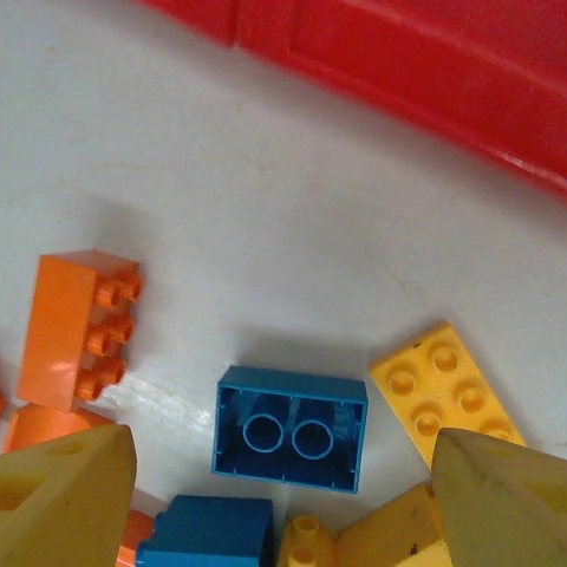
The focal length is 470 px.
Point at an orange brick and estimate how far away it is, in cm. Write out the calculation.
Pixel: (85, 289)
Edge pixels: (30, 321), (127, 339)
Apparent size = sqrt((127 - 30)^2 + (339 - 321)^2) = 99 px
True size ≈ 3.0 cm
Distance from the camera = focal length * true size / apparent size = 470 * 3.0 / 99 = 14.2 cm
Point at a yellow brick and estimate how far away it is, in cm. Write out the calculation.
Pixel: (431, 383)
Edge pixels: (406, 430), (485, 380)
Apparent size = sqrt((485 - 406)^2 + (430 - 380)^2) = 93 px
True size ≈ 3.1 cm
Distance from the camera = focal length * true size / apparent size = 470 * 3.1 / 93 = 15.7 cm
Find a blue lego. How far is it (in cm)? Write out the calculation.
Pixel: (289, 428)
Edge pixels: (282, 480), (295, 374)
Apparent size = sqrt((295 - 282)^2 + (480 - 374)^2) = 107 px
True size ≈ 3.4 cm
Distance from the camera = focal length * true size / apparent size = 470 * 3.4 / 107 = 14.9 cm
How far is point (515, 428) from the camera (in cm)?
15.2
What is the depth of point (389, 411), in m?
0.165
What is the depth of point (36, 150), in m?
0.169
